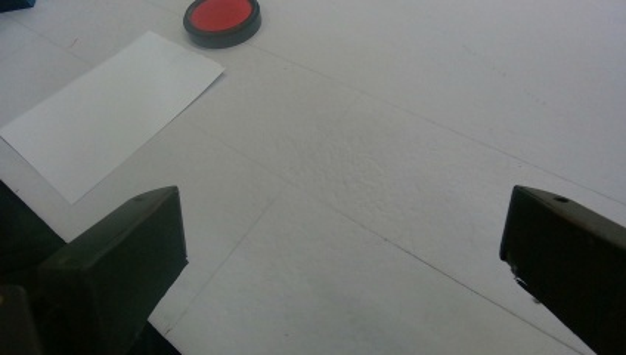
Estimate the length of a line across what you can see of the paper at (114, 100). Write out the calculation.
True span ≈ 14.7 cm
Edge pixels: (34, 168), (180, 46)
Span in the image = √((180 − 34)² + (168 − 46)²) = 190 px
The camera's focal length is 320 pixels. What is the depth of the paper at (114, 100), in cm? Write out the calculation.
Distance from the camera = focal length × true span ÷ span in the image = 320 × 14.7 ÷ 190 = 24.8 cm
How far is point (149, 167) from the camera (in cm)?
21.8
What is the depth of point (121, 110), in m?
0.248
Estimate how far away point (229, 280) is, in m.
0.176
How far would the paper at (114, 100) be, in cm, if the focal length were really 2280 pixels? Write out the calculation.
Distance from the camera = focal length × true span ÷ span in the image = 2280 × 14.7 ÷ 190 = 176.4 cm
